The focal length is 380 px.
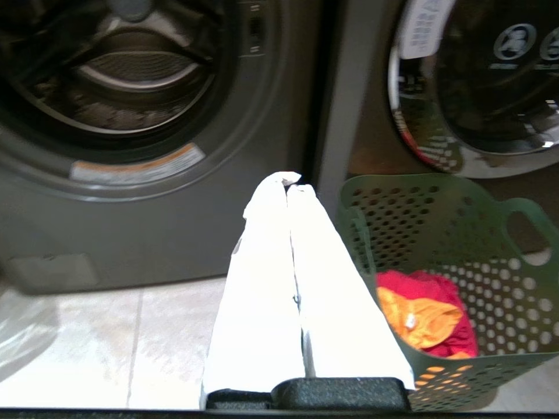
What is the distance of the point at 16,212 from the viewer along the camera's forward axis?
26.59 inches

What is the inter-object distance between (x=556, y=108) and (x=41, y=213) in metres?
0.977

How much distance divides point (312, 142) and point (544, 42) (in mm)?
401

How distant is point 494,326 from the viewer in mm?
716

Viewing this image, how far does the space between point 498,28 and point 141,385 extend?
88.6cm

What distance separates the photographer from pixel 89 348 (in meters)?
0.782

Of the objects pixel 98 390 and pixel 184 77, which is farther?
pixel 184 77

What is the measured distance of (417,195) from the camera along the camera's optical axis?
0.806 metres

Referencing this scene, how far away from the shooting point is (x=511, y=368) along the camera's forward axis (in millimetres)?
564

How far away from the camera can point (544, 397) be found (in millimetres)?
792

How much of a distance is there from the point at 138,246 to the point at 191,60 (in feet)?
1.988

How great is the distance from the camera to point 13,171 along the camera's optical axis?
2.071ft

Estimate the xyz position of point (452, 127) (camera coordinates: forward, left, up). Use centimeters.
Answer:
(71.0, -30.9, 14.8)

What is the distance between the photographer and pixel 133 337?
0.809m

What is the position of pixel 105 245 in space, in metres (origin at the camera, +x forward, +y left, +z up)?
(0.775, 0.371, -0.076)

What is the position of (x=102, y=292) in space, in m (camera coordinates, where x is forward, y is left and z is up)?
(0.884, 0.431, -0.201)

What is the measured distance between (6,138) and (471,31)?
77.0 centimetres

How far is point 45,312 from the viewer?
2.736 feet

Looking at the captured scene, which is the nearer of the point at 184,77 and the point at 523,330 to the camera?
the point at 523,330

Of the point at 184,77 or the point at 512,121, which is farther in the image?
the point at 184,77

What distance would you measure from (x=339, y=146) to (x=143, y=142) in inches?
14.67
